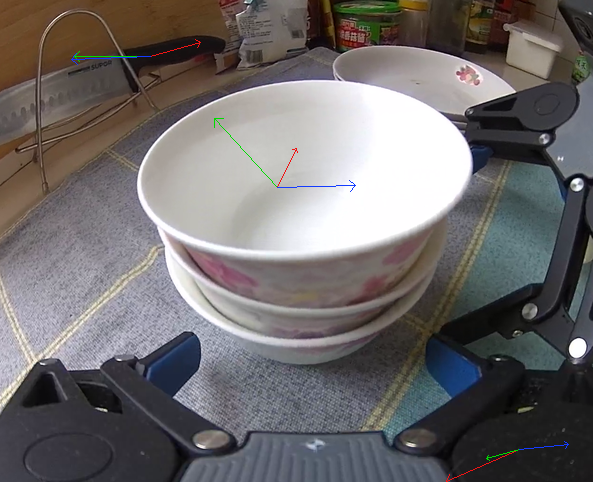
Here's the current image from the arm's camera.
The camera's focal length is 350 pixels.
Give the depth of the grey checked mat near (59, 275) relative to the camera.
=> 0.195 meters.
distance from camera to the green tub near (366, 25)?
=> 0.419 meters.
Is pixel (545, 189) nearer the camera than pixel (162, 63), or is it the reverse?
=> Pixel (545, 189).
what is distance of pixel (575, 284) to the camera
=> 0.113 meters.
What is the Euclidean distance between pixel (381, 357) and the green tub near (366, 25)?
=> 0.448 meters.
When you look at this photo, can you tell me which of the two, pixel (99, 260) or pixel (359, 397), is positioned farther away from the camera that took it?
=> Pixel (99, 260).
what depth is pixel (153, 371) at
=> 0.104 meters.
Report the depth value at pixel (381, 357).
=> 0.152 meters.
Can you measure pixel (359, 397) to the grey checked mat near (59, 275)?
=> 0.198 meters.
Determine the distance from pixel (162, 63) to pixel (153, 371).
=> 0.321 meters.
